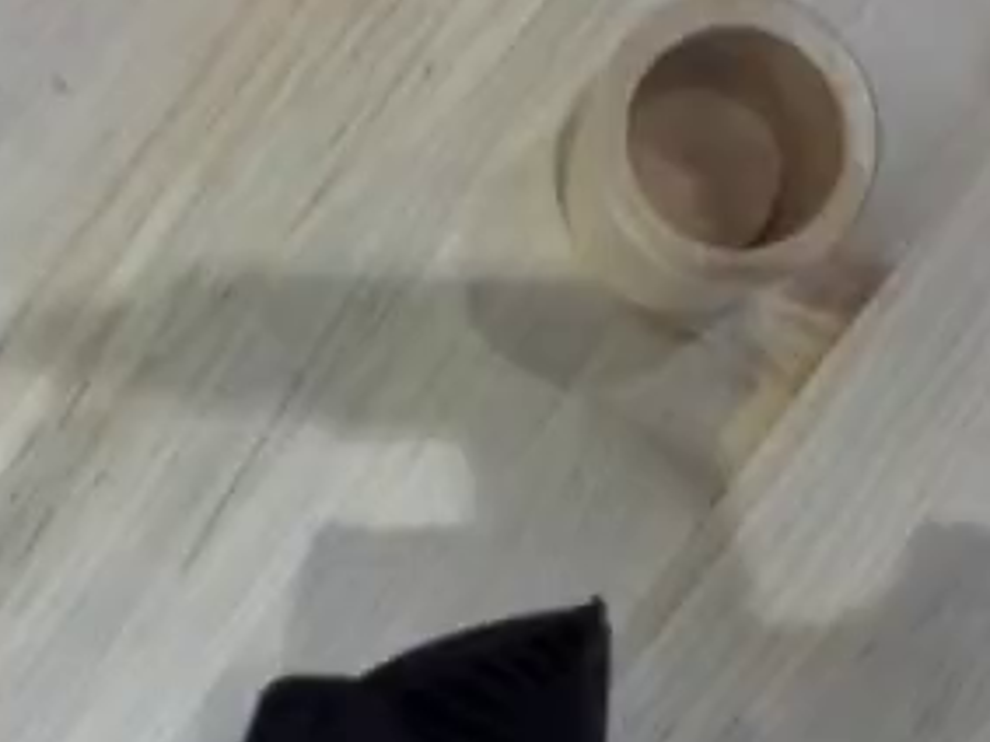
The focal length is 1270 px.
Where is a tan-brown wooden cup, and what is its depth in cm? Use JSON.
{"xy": [715, 169], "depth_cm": 30.1}
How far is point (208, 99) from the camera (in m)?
0.294
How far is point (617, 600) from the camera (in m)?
0.314
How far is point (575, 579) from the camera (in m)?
0.313
